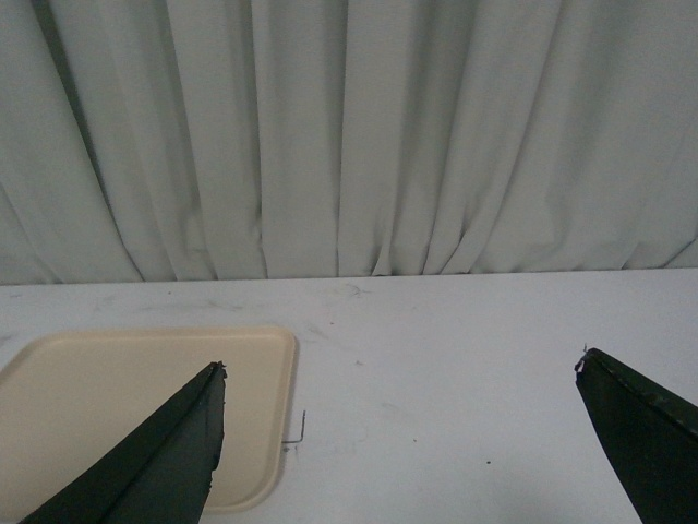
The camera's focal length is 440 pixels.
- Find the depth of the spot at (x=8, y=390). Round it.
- 44 cm.
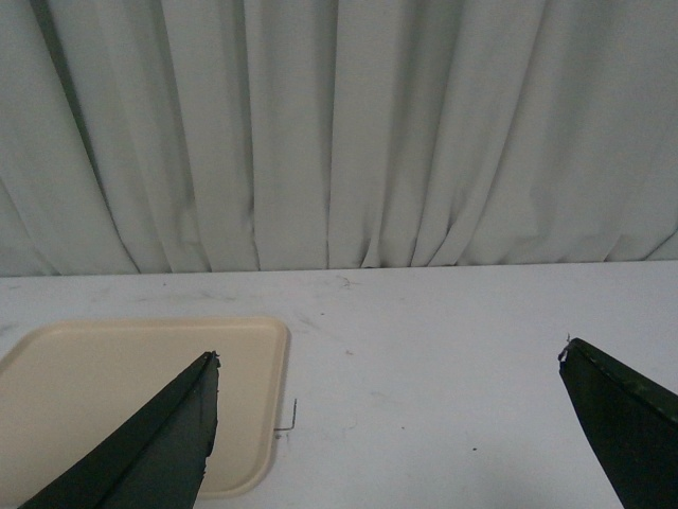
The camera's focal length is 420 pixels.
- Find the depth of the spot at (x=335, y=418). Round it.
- 40 cm.
